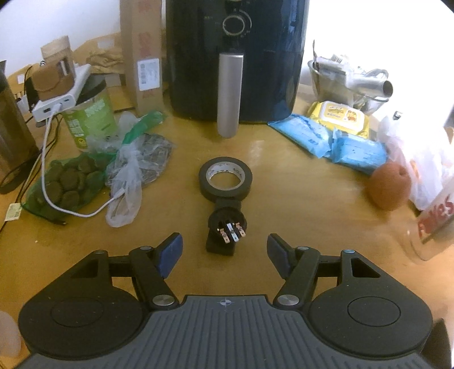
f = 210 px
direction to move the brown box at (145, 58) to reach the black tape roll, left or right: right
the on-screen vertical direction for getting the black tape roll to the brown box at (145, 58) is up
If the robot picked up the black air fryer, it would carry it to the brown box at (145, 58) by moving it to the left in the frame.
The black tape roll is the target; the vertical direction the black air fryer needs to travel in the image is down.
